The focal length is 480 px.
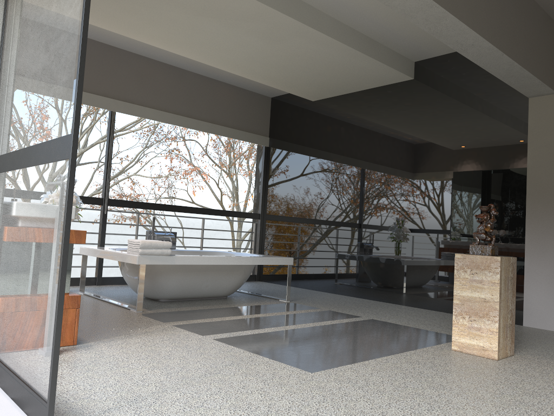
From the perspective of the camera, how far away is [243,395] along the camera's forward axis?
224 centimetres

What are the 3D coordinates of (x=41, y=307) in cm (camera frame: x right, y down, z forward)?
(-115, 51, 235)

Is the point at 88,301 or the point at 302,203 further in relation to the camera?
the point at 302,203

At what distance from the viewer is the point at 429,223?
18.4ft

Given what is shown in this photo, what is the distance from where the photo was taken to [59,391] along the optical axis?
7.03 feet

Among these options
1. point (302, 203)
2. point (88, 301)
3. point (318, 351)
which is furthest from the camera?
point (302, 203)

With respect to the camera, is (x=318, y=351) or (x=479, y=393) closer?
(x=479, y=393)

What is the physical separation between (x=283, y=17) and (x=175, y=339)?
9.93 ft

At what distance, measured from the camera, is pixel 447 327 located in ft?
14.4

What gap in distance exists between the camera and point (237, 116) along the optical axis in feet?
24.3

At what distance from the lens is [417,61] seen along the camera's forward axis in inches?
234

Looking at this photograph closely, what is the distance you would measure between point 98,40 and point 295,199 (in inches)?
135

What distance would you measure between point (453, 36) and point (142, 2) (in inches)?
107

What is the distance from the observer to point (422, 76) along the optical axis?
5.87 meters

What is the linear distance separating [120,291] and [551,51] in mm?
5148

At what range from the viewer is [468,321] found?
340 centimetres

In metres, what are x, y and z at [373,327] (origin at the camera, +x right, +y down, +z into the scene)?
(0.85, 1.09, 4.20)

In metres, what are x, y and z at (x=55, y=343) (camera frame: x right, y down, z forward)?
(-0.79, 0.50, 1.72)

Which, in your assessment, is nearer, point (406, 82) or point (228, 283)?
point (228, 283)

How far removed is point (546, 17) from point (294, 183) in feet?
12.7

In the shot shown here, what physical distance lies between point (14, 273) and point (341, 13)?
384cm

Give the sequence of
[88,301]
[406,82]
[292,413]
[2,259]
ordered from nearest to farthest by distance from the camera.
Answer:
[292,413] < [2,259] < [88,301] < [406,82]

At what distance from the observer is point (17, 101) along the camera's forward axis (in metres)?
5.10
